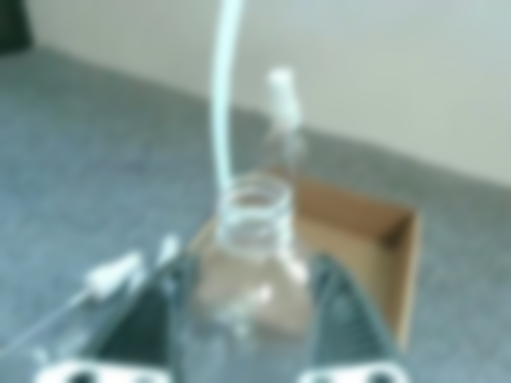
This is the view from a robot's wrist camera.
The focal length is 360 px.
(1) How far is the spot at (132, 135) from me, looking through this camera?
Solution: 452 millimetres
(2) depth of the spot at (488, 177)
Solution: 436 millimetres
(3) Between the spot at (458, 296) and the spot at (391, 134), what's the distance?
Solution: 231 millimetres
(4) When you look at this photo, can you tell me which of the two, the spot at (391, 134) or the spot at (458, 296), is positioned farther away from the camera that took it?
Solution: the spot at (391, 134)
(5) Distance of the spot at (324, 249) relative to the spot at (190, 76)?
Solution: 365 millimetres
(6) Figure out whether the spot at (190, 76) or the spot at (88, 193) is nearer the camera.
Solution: the spot at (88, 193)
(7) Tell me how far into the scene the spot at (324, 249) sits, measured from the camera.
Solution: 320 millimetres
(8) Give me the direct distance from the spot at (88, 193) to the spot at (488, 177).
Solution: 452 millimetres
